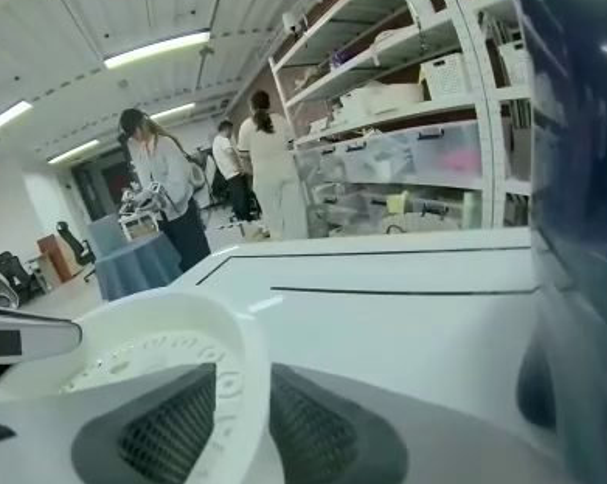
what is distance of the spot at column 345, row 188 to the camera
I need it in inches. It's roughly 78.9 in from the lens.
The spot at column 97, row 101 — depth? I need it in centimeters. Its depth is about 253.3 cm.
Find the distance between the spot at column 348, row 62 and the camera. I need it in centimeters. 147.7 cm or so.
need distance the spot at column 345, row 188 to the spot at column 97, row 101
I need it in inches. approx 160.5 in
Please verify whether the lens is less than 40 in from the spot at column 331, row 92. Nope.
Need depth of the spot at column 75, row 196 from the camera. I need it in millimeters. 3623 mm, roughly.
